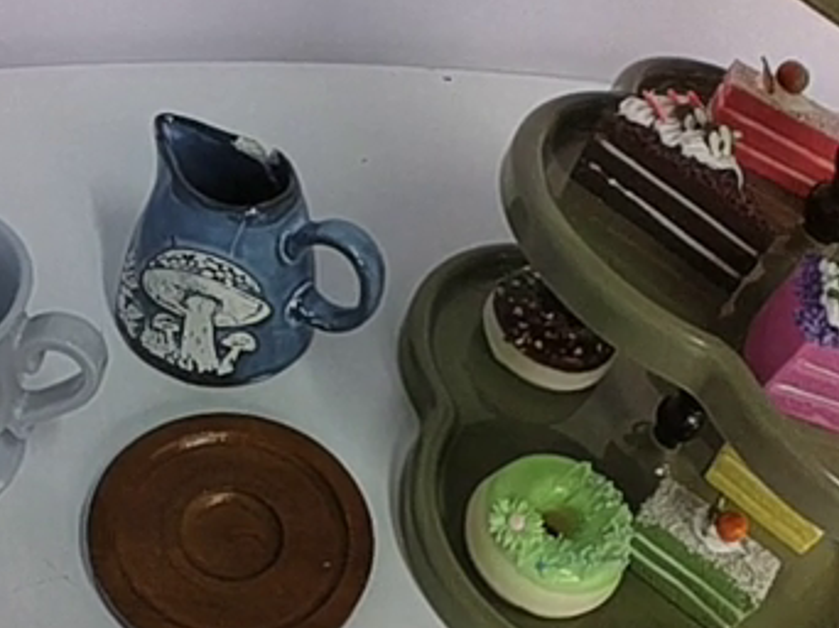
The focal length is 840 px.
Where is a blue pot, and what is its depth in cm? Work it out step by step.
Position in the image: (222, 305)
Opposite edges: (134, 238), (380, 293)
Apparent size = √((380 - 134)² + (293 - 238)²) = 252 px
Real size ≈ 10.7 cm
Distance from the camera = focal length × real size / apparent size = 840 × 10.7 / 252 = 35.7 cm
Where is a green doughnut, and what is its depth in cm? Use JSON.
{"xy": [550, 528], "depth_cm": 32.3}
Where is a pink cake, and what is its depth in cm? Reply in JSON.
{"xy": [832, 356], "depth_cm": 20.9}
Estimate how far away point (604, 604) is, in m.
0.314
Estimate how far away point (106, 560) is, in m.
0.297
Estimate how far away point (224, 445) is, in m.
0.339
